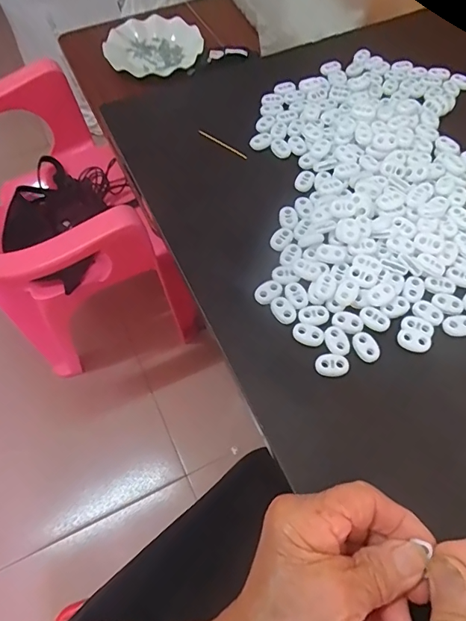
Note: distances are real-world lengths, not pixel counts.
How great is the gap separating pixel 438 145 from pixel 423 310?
172 mm

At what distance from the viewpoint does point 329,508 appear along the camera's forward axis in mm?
207

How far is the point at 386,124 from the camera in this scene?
40.1 centimetres

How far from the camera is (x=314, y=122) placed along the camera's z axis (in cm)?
42.1

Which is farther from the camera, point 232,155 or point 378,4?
point 378,4

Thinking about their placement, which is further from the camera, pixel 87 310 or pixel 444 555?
pixel 87 310

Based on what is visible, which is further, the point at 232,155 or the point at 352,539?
the point at 232,155

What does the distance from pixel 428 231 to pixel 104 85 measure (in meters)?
0.701

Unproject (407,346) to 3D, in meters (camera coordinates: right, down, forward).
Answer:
(0.124, 0.026, 0.313)

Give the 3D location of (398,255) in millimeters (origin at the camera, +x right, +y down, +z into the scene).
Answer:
(128, -43, 341)

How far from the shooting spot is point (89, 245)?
691 millimetres

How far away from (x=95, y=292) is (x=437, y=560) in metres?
0.840

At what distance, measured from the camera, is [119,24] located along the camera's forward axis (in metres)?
0.880

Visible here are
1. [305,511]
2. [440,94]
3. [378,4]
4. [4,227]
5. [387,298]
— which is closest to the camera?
[305,511]

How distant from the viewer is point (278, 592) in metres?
0.191

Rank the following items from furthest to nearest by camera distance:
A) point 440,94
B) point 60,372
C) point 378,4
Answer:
1. point 60,372
2. point 378,4
3. point 440,94

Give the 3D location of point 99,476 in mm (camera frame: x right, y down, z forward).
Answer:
(-595, 741, 1960)

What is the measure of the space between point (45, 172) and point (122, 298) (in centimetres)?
34.8

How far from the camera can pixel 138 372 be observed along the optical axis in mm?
1166

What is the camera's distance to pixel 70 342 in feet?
3.470

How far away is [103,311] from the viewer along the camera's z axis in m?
1.006

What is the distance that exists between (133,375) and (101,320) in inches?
8.27

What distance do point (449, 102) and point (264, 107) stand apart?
0.182m
